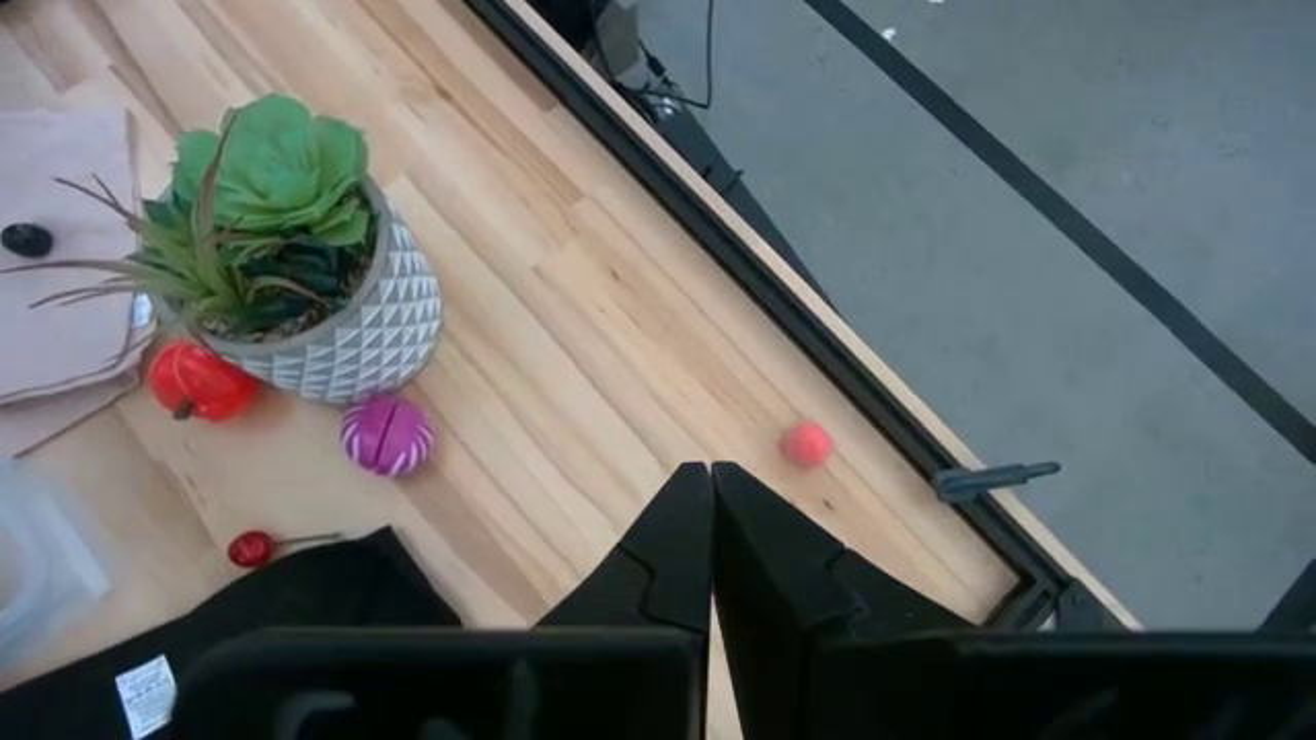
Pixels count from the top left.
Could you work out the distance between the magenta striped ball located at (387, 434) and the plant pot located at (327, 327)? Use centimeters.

9.2 centimetres.

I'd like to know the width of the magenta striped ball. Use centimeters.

5.3 centimetres.

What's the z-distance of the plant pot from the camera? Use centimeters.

34.5 centimetres.

